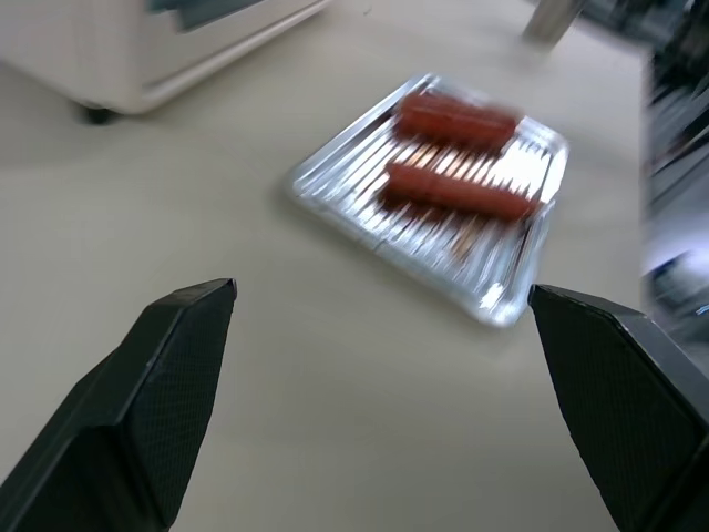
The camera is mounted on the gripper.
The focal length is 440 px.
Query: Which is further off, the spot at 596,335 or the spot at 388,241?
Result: the spot at 388,241
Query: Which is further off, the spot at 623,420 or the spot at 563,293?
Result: the spot at 563,293
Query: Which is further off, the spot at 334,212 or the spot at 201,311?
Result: the spot at 334,212
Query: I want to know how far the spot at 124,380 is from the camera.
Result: 6 cm
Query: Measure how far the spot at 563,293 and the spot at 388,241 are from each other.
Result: 13 cm
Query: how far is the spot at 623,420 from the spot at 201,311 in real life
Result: 7 cm
